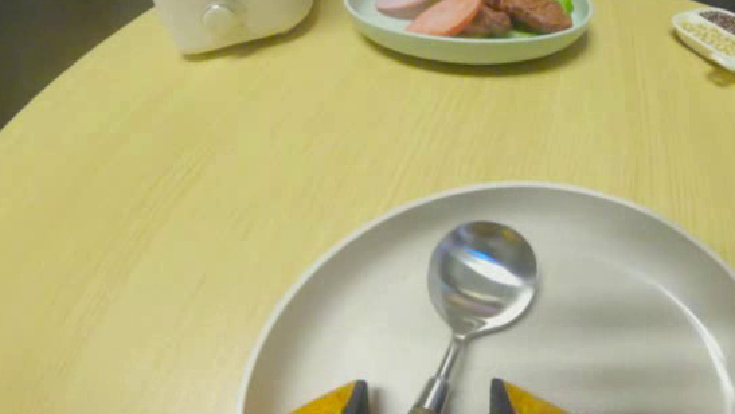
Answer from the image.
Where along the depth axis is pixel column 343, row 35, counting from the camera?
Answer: about 14.2 in
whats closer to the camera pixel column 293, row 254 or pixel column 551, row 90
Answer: pixel column 293, row 254
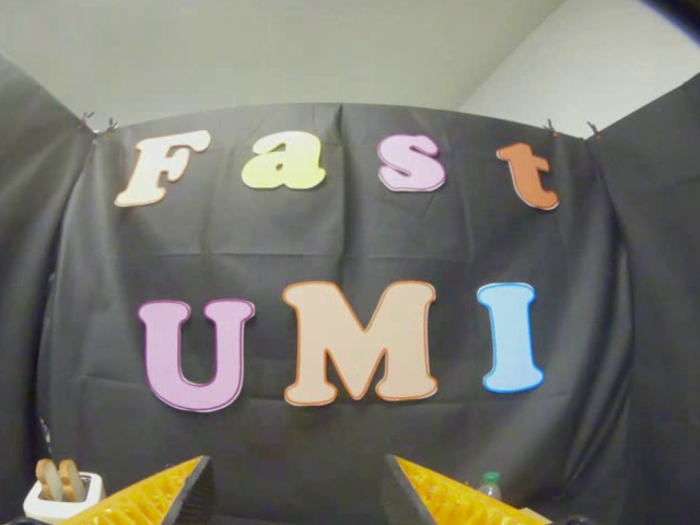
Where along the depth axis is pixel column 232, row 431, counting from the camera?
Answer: about 26.7 in
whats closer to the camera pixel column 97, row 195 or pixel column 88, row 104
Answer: pixel column 97, row 195
